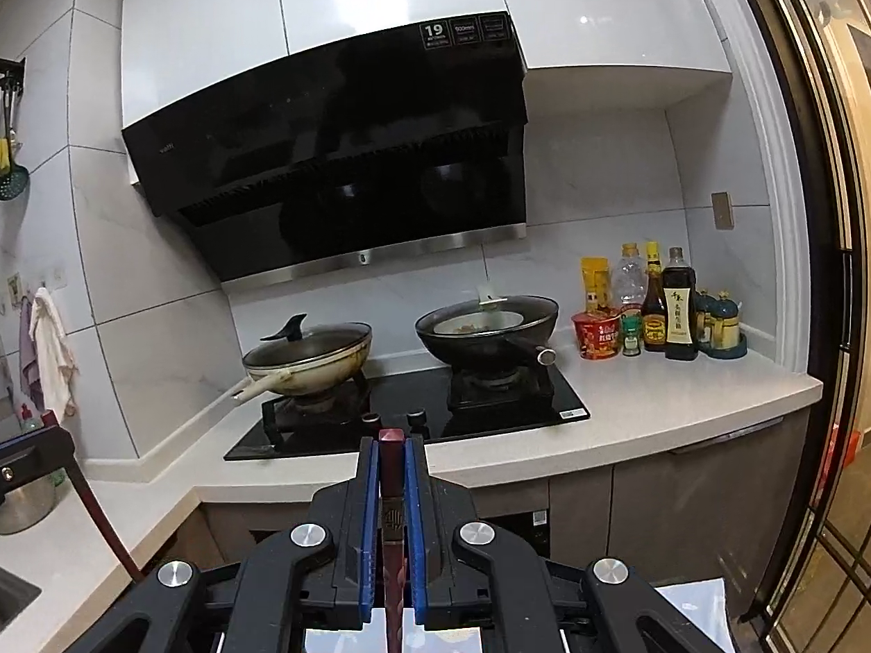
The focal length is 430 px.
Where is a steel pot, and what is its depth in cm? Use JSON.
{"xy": [296, 362], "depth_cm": 89.9}
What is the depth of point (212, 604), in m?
0.064
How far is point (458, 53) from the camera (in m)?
0.683
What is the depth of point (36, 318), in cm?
69.9
